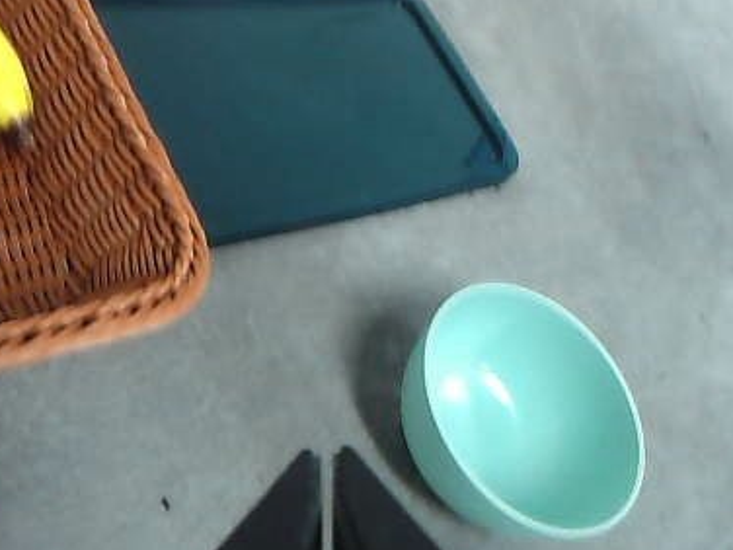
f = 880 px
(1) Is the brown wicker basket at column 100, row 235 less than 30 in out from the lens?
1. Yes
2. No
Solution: 1
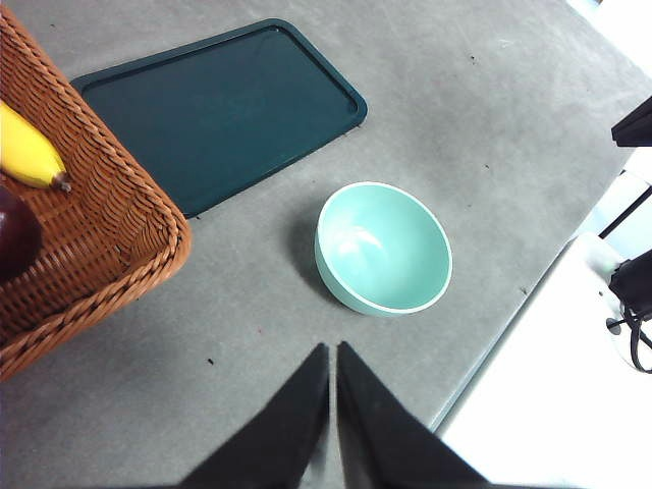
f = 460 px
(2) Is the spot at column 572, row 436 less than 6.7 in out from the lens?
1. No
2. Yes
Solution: 1
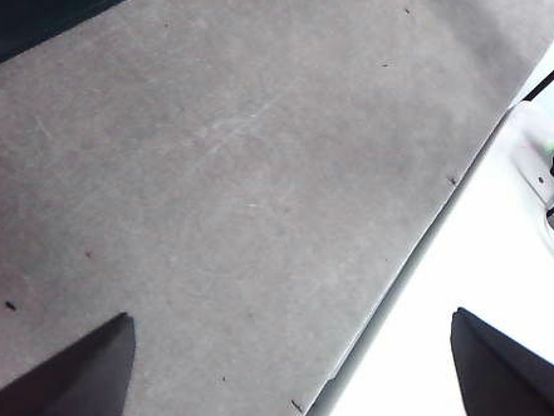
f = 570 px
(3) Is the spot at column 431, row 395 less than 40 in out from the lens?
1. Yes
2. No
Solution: 1
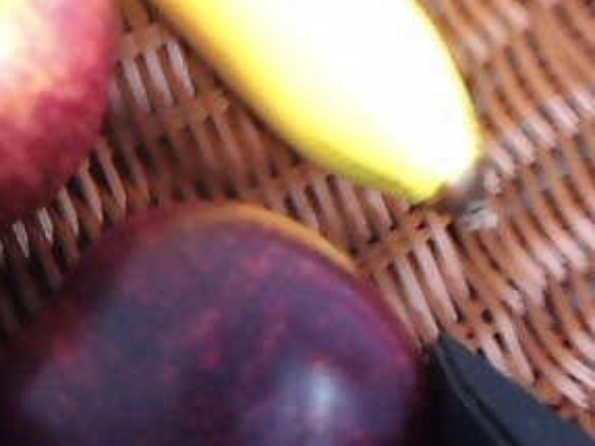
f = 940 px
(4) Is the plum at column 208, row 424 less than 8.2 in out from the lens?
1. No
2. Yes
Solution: 2
